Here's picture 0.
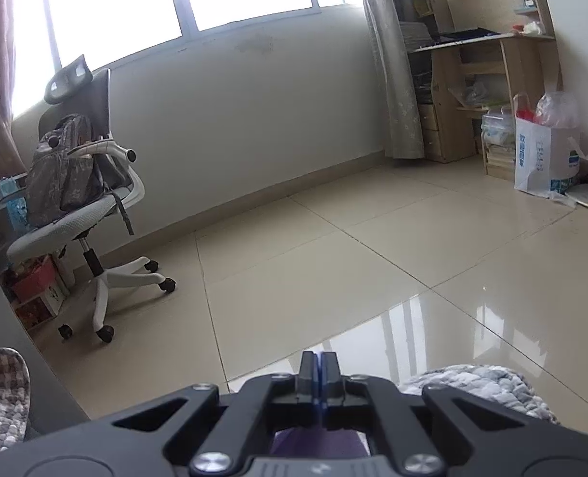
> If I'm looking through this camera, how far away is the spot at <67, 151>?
The camera is separated from the spot at <67, 151> by 1.16 meters.
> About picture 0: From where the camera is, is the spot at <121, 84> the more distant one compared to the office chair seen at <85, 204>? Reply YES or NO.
YES
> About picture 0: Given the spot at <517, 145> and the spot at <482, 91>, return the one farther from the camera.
Of the spot at <517, 145> and the spot at <482, 91>, the one sitting further away is the spot at <482, 91>.
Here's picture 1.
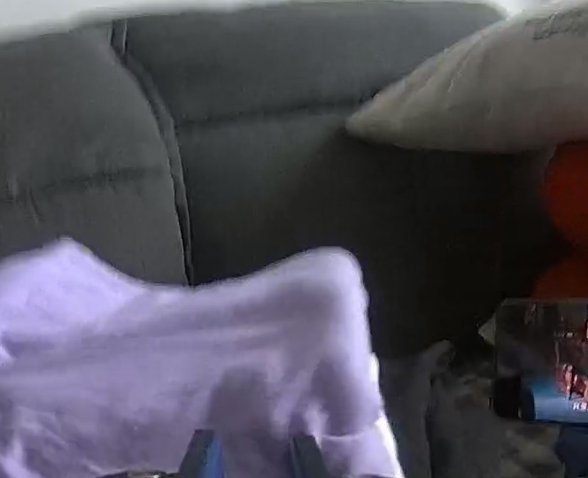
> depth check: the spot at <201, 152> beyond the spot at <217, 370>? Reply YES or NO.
YES
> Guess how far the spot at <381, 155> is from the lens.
The estimated depth of the spot at <381, 155> from the camera is 0.63 meters.
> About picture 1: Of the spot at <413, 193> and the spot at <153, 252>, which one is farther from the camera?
Checking the spot at <153, 252> against the spot at <413, 193>, the farther from the camera turns out to be the spot at <413, 193>.
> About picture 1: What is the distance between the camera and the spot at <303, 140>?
Relative to the camera, the spot at <303, 140> sits at a depth of 0.62 meters.
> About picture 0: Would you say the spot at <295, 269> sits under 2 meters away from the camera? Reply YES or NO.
YES
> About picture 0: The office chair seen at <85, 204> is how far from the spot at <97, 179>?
Between the spot at <97, 179> and the office chair seen at <85, 204>, the distance is 0.11 meters.
